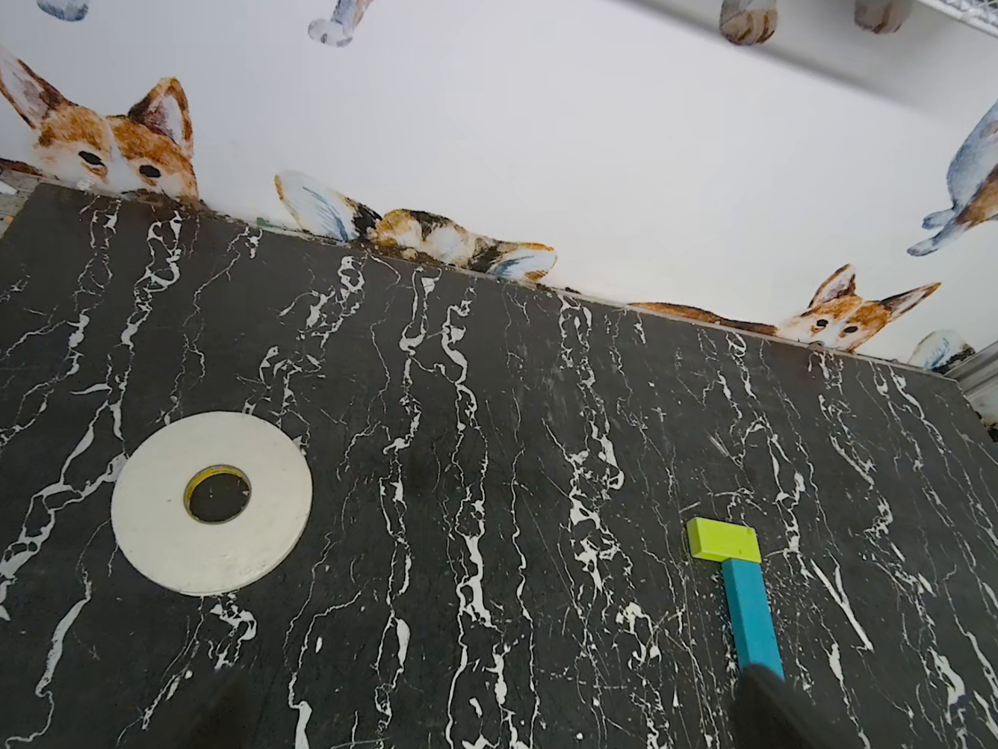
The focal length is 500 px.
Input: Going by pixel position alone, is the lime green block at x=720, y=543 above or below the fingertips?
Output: Above
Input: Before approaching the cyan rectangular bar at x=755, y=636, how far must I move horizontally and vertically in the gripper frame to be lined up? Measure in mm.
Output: Right by 205 millimeters, then down by 237 millimeters
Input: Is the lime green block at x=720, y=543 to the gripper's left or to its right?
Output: Right
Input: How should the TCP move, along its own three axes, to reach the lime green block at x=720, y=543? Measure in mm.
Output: Right by 195 millimeters, then down by 201 millimeters, then forward by 272 millimeters
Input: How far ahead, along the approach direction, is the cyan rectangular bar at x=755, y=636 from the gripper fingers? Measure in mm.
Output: 212 millimeters
